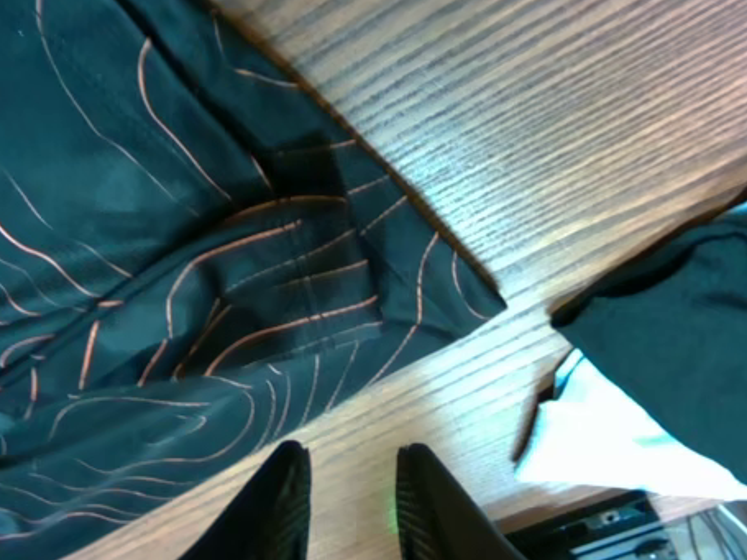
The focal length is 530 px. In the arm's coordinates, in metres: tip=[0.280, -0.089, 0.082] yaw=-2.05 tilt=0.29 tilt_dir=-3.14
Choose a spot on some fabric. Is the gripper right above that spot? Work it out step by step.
Fabric: pixel (143, 266)
Going straight down, the gripper lands at: (315, 222)
Gap right in the picture ≈ -0.053 m
Gap up in the picture ≈ -0.014 m
Picture right, in the arm's axes = (cos(yaw), sin(yaw)) = (cos(-2.05), sin(-2.05)) = (-0.461, -0.887)
Picture up, in the arm's axes = (-sin(yaw), cos(yaw)) = (0.887, -0.461)
Move = gap right × picture right + gap up × picture up = -0.053 × (-0.461, -0.887) + (-0.014) × (0.887, -0.461) = (0.012, 0.053) m
New position = tip + move = (0.280, -0.089) + (0.012, 0.053) = (0.292, -0.036) m
Length of the move = √(0.012² + 0.053²) = 0.054 m
Lined up (within 0.02 m)? 0.054 ≥ 0.02, so no
